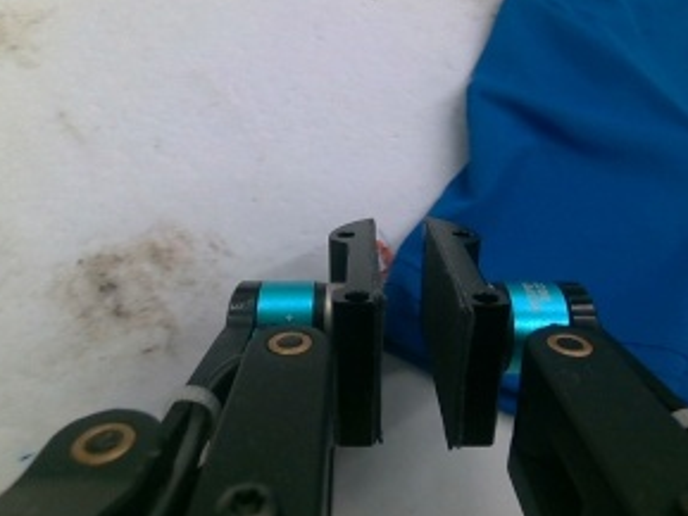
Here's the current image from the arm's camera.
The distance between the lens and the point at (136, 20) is fourteen centimetres.
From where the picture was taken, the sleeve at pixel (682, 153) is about sixteen centimetres away.
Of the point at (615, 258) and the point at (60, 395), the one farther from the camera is the point at (615, 258).
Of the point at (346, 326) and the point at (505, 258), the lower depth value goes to the point at (346, 326).
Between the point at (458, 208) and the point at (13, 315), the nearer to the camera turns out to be the point at (13, 315).
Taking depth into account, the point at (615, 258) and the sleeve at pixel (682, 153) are five centimetres apart.
